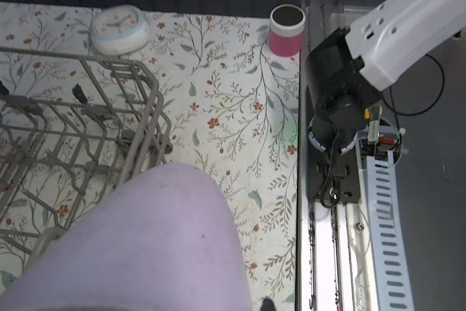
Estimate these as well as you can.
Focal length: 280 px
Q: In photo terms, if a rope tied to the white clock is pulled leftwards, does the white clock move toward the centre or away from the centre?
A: away from the centre
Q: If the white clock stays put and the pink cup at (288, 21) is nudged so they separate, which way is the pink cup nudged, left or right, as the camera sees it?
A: right
